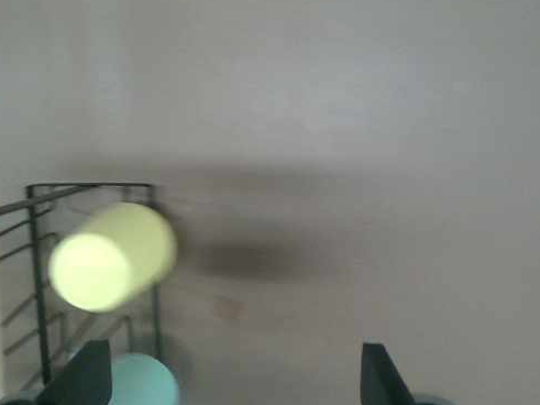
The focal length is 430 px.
Question: Which half of the picture (left or right) would you mask so that the yellow cup stays visible?
Answer: Right

Question: Looking at this photo directly, which side of the picture is the yellow cup on, right or left?
Answer: Left

